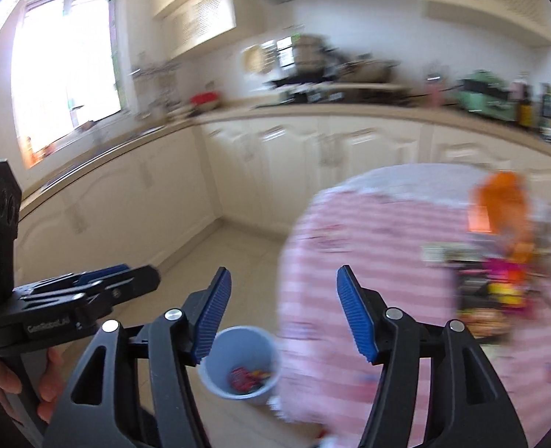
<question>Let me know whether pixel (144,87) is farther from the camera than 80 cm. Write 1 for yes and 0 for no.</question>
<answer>1</answer>
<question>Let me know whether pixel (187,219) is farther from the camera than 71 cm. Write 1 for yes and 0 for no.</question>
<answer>1</answer>
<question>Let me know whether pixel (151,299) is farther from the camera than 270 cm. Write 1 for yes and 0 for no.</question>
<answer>0</answer>
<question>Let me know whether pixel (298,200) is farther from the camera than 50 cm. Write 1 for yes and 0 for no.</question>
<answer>1</answer>
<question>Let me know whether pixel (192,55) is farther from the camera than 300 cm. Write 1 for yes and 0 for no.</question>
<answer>0</answer>
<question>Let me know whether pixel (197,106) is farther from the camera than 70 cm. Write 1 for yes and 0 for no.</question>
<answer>1</answer>
